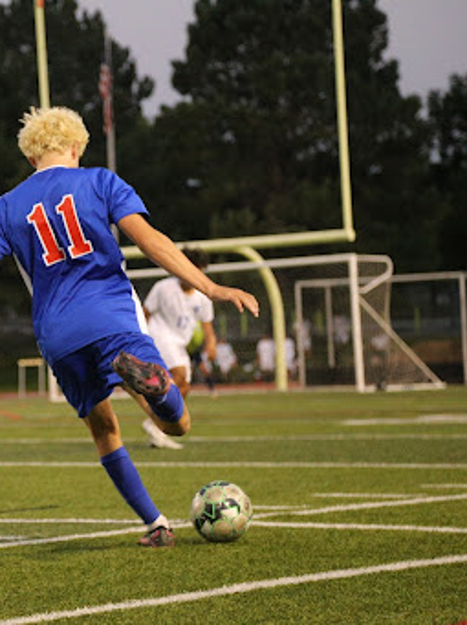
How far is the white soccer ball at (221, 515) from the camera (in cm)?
620.7
